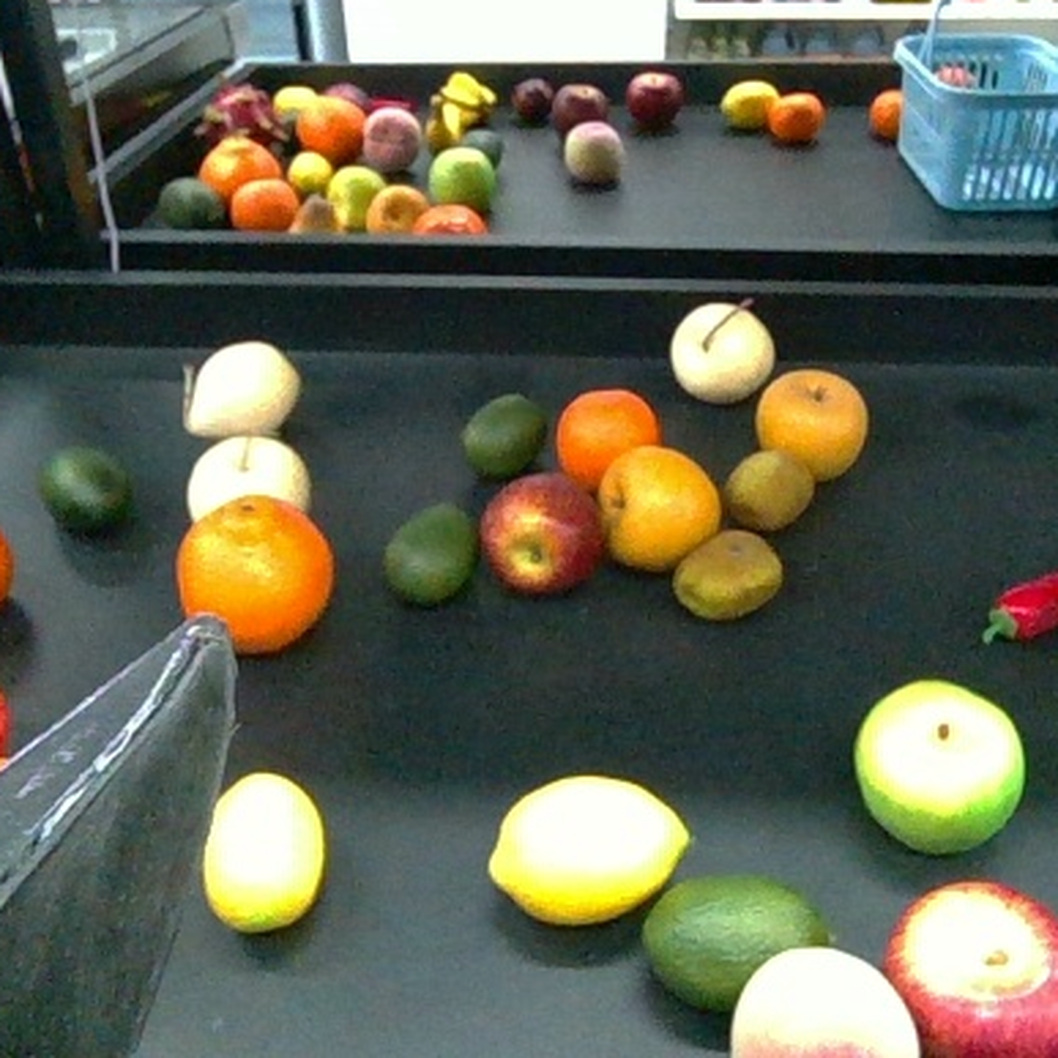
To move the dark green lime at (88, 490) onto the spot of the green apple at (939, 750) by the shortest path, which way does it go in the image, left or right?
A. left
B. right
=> B
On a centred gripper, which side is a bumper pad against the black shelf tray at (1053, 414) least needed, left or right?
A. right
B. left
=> B
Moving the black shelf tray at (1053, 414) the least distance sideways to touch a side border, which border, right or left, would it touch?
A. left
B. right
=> B
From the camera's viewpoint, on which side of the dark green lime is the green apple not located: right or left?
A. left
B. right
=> A
